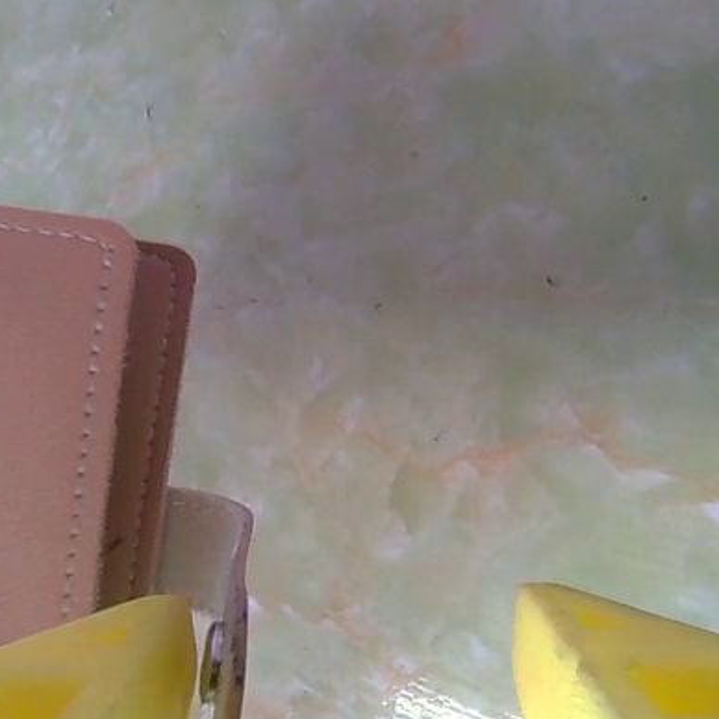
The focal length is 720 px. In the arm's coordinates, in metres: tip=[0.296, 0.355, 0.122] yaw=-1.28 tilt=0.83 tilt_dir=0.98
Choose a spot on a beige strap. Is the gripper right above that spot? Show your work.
Beige strap: pixel (208, 525)
Going straight down, the gripper lands at: (600, 541)
Gap right in the image ≈ -0.039 m
Gap up in the image ≈ 0.011 m
Image right, in the arm's axes = (cos(yaw), sin(yaw)) = (cos(-1.28), sin(-1.28)) = (0.287, -0.958)
Image up, in the arm's axes = (-sin(yaw), cos(yaw)) = (0.958, 0.287)
Move = gap right × image right + gap up × image up = -0.039 × (0.287, -0.958) + 0.011 × (0.958, 0.287) = (-0.001, 0.041) m
New position = tip + move = (0.296, 0.355) + (-0.001, 0.041) = (0.295, 0.396) m
Distance to move = √((-0.001)² + 0.041²) = 0.041 m
Lined up (within 0.02 m)? 0.041 ≥ 0.02, so no
